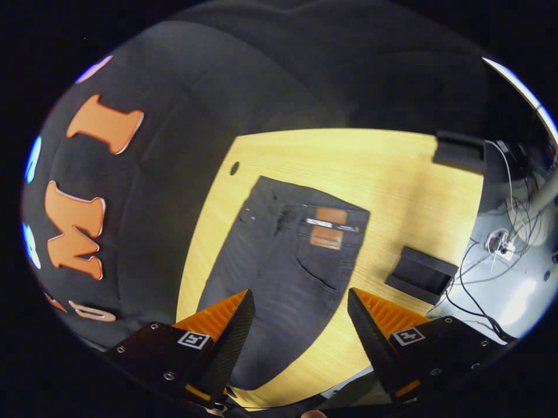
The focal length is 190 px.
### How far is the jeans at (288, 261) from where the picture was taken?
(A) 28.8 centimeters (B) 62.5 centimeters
(A) 28.8 centimeters

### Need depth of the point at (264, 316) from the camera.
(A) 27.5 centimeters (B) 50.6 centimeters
(A) 27.5 centimeters

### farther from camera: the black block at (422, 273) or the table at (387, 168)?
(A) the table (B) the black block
(A) the table

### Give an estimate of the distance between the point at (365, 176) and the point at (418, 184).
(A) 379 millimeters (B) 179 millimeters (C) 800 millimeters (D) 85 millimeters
(D) 85 millimeters

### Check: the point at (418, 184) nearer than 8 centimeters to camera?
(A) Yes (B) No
(B) No

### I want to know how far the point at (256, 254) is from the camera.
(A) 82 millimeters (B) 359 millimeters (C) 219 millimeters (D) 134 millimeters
(B) 359 millimeters

